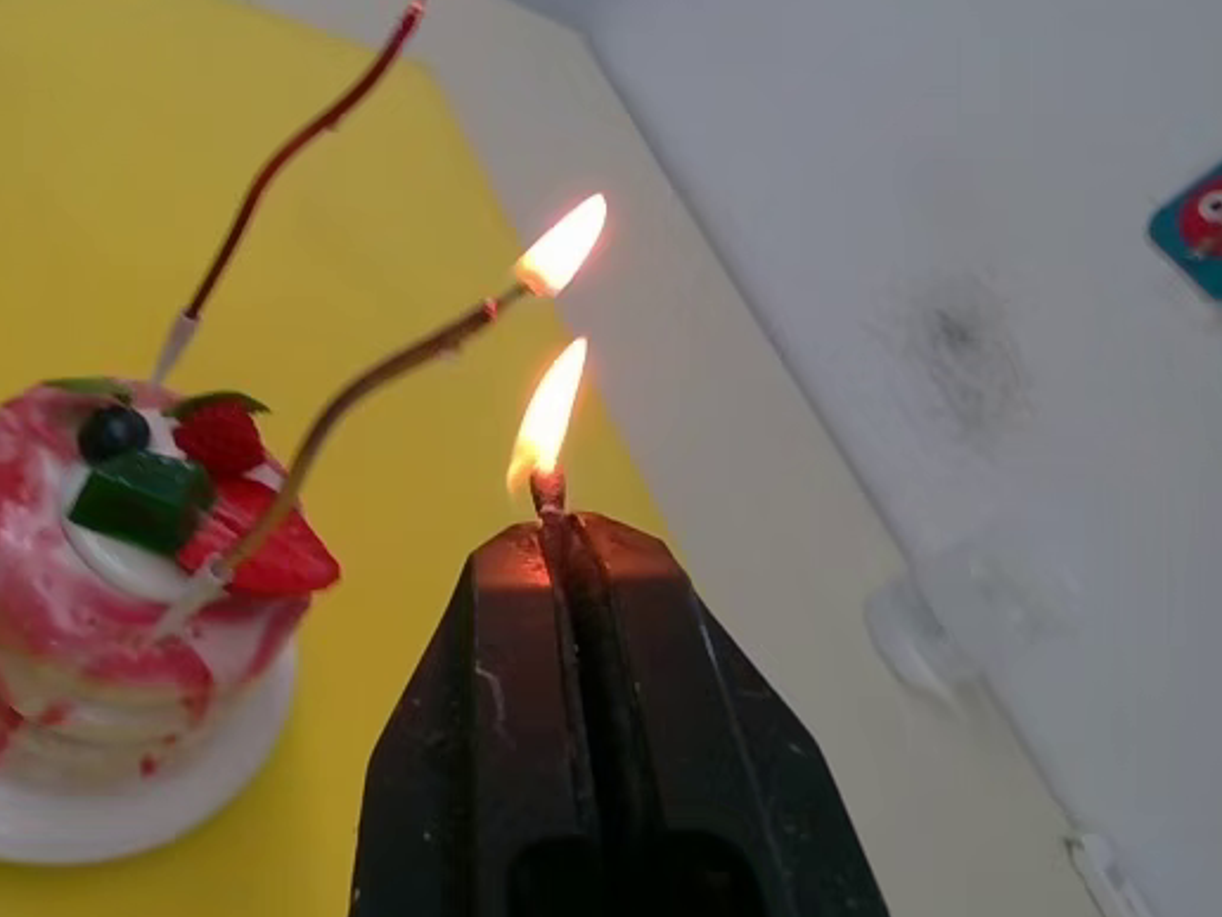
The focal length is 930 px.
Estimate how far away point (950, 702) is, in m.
0.565
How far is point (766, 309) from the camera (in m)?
0.748
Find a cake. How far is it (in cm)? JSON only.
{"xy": [81, 508], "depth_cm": 18.1}
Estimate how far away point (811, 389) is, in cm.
71.7
